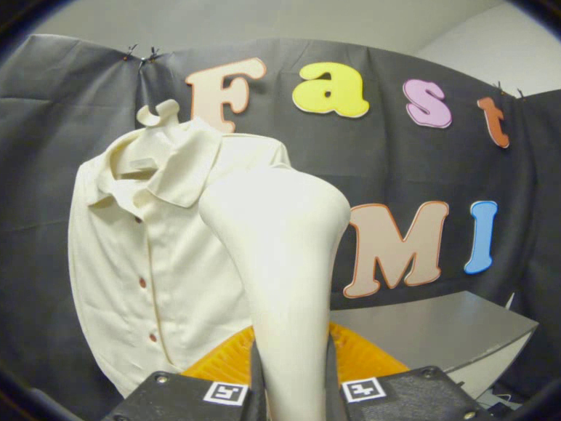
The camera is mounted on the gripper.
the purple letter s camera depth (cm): 62.1
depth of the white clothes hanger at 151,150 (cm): 29.1
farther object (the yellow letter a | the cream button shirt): yellow letter a
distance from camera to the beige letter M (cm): 65.6
